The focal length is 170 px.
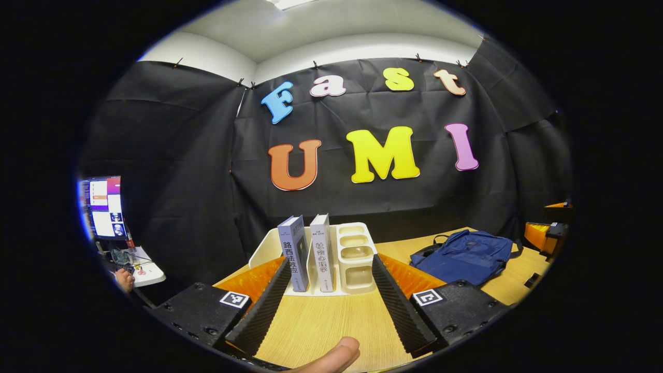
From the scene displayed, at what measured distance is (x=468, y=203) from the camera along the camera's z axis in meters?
0.65

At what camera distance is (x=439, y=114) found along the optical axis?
66.1cm

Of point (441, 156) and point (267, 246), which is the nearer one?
point (267, 246)

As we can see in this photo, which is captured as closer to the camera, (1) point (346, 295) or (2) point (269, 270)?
(2) point (269, 270)

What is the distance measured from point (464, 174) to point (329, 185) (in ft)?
2.38

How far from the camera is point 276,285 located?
3.67 inches

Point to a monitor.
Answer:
[103,206]

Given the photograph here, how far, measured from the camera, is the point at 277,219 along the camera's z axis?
2.789 ft

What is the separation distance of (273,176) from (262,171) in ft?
0.28

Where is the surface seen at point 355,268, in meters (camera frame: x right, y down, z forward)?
(0.060, 0.217, 0.352)

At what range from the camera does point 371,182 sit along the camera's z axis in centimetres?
77.7

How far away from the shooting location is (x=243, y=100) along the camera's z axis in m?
0.92

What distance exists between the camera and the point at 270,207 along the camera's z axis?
0.85 m

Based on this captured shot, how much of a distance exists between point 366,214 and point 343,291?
0.46 m

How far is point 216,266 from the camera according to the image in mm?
678

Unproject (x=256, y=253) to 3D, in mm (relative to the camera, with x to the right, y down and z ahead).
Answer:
(-220, 217, 415)

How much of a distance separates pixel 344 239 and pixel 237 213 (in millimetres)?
713

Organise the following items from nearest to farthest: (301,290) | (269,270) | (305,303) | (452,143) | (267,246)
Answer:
(269,270) < (305,303) < (301,290) < (267,246) < (452,143)
